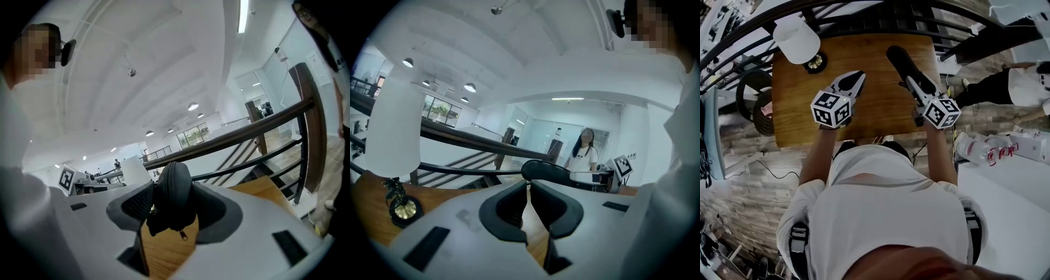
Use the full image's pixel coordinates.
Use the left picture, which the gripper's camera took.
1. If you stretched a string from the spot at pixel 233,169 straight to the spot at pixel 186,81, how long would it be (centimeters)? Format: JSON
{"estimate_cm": 419}
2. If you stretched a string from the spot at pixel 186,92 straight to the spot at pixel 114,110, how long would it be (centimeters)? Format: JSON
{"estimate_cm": 393}
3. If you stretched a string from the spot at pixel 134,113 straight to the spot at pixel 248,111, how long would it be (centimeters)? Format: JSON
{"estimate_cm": 502}
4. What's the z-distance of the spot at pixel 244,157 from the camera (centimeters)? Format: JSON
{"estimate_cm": 149}
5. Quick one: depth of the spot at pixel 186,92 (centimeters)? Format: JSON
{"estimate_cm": 422}
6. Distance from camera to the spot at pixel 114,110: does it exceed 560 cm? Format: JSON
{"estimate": false}
